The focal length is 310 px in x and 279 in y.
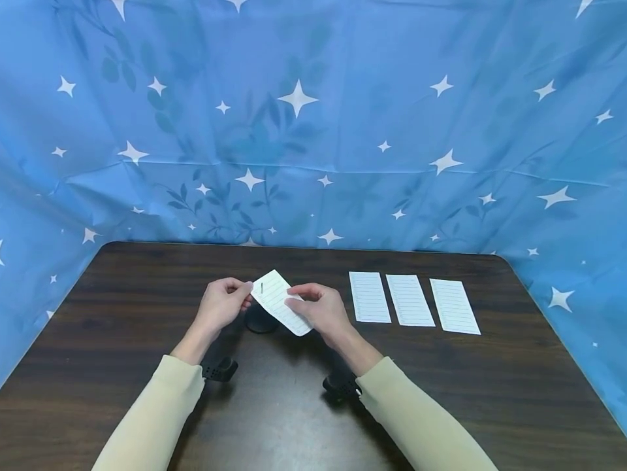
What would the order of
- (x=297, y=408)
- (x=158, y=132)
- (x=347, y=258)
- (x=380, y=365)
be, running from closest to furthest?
(x=380, y=365) → (x=297, y=408) → (x=158, y=132) → (x=347, y=258)

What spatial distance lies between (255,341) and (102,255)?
487 millimetres

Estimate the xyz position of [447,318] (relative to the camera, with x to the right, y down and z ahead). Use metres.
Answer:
(0.265, 0.185, 0.649)

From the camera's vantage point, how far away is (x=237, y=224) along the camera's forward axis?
746mm

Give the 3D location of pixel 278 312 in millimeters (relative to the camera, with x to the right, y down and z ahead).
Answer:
(-61, 148, 529)

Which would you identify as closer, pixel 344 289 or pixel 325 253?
pixel 344 289

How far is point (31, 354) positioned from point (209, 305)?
0.392 metres

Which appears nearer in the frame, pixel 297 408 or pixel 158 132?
pixel 297 408

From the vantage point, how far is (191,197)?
26.43 inches

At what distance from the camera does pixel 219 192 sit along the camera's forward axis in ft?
2.185

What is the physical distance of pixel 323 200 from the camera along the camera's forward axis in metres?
0.663

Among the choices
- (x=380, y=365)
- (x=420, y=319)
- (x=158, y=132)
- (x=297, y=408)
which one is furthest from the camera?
(x=420, y=319)

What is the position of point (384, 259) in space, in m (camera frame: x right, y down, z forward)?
(0.172, 0.066, 0.782)

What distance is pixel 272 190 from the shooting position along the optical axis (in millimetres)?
658

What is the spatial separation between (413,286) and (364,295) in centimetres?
11.3

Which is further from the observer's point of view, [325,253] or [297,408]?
[325,253]

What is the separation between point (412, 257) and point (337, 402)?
42.7 cm

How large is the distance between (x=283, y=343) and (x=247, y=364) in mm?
80

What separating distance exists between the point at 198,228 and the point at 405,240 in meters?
0.518

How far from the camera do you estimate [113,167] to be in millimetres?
583

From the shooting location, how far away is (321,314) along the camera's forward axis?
50.1cm

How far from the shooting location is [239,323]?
0.600 meters

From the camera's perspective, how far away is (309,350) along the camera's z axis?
578mm
